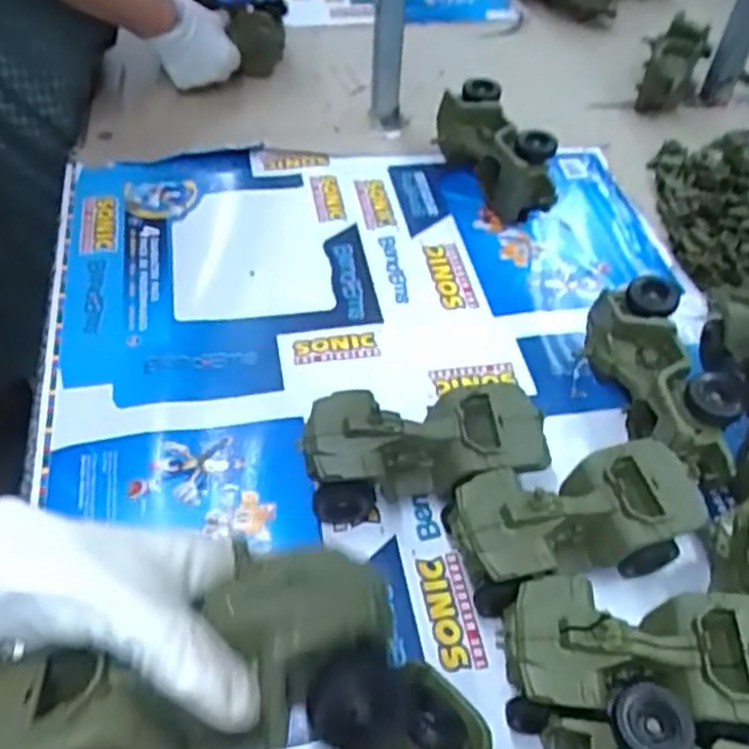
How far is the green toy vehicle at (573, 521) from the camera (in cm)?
55.4
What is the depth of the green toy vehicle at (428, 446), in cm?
58.5
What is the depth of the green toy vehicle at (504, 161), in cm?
84.9
